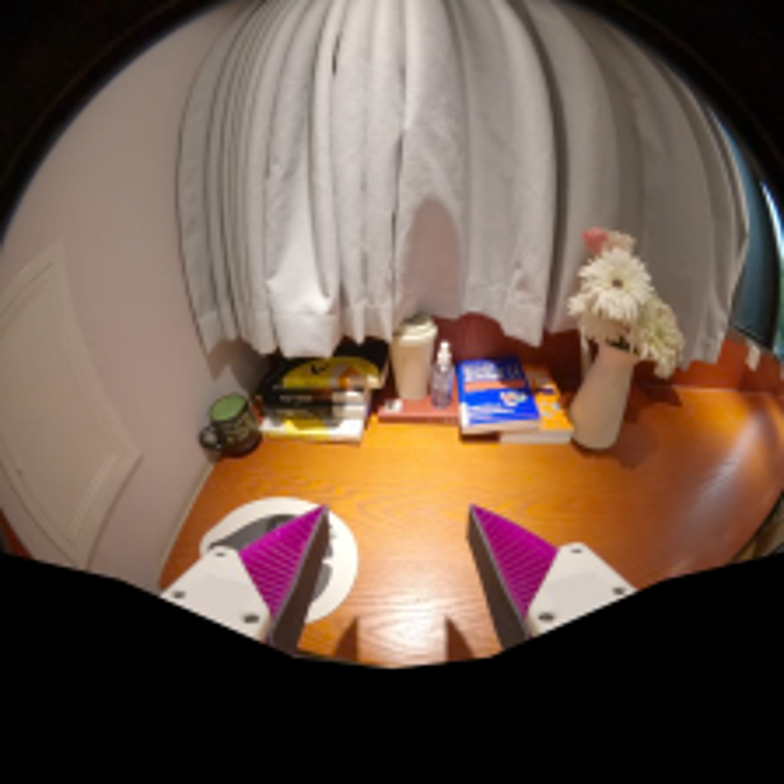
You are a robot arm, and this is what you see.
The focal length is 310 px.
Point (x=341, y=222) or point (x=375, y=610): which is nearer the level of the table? point (x=375, y=610)
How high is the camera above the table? around 41.7cm
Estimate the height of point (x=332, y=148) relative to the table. around 49.8cm
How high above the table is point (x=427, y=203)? around 40.1cm
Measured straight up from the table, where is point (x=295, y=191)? around 44.3cm
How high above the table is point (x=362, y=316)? around 23.2cm
